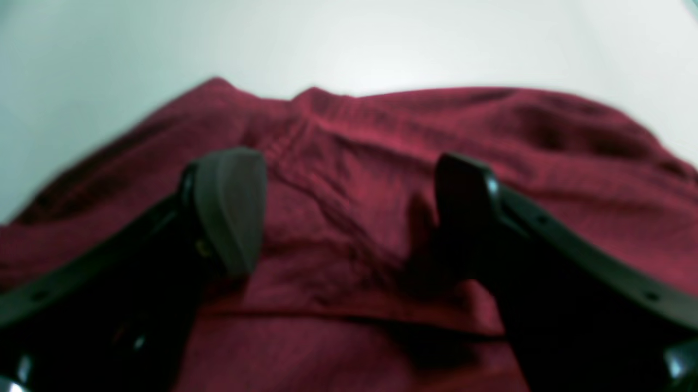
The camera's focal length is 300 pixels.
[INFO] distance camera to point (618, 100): 210 millimeters.
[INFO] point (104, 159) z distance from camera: 116 millimeters.
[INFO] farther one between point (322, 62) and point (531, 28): Point (531, 28).
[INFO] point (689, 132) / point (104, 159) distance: 359 millimeters.
